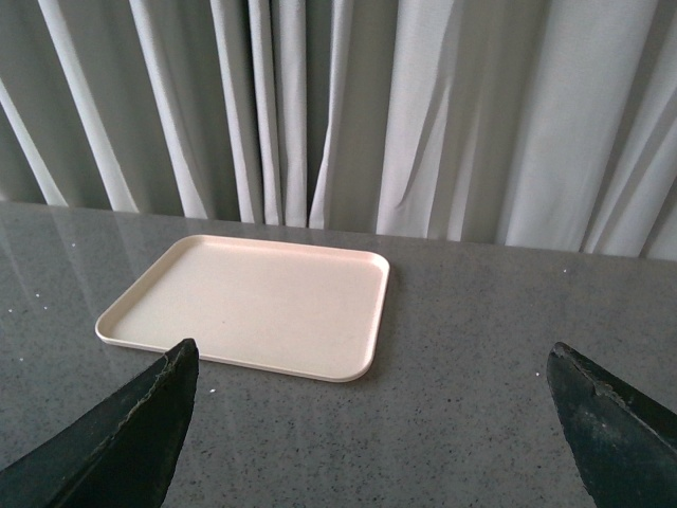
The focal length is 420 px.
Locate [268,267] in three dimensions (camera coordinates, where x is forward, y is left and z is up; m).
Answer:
(0.575, 0.096, -0.011)

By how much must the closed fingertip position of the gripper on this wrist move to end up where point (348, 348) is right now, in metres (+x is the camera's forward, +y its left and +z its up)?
(0.342, -0.002, -0.071)

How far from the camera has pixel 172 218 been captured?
2.325ft

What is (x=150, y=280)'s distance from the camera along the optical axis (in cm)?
54.2

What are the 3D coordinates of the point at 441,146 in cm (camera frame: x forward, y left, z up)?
(53.1, -13.0, 14.2)

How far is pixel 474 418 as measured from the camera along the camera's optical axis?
0.37m

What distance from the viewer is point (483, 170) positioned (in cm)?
57.6

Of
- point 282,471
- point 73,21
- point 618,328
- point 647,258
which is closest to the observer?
point 282,471

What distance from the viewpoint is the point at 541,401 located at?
1.260ft

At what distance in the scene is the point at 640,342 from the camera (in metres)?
0.45

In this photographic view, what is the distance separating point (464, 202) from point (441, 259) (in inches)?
3.40

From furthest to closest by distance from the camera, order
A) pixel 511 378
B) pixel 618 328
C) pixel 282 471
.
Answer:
pixel 618 328 → pixel 511 378 → pixel 282 471

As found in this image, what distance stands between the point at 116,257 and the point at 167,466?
59.2 centimetres

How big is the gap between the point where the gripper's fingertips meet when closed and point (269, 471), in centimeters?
27.7

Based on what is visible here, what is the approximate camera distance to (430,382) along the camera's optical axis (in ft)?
1.33

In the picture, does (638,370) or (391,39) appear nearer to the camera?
(638,370)

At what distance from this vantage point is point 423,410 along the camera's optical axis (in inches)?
14.84

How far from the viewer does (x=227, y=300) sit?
0.51 m

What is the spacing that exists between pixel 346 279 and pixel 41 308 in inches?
14.65

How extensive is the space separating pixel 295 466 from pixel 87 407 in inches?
7.97

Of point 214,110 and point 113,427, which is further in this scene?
point 214,110

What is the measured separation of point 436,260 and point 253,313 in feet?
0.87

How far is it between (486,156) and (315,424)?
40.8 centimetres

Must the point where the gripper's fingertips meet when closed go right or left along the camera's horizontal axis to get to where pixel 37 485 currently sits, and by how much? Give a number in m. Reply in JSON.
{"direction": "left", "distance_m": 0.050}

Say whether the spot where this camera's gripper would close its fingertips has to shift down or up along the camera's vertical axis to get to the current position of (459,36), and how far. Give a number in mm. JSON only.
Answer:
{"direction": "up", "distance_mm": 264}

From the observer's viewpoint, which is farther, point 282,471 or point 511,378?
point 511,378

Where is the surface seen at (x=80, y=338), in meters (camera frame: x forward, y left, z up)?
(0.458, 0.283, -0.087)
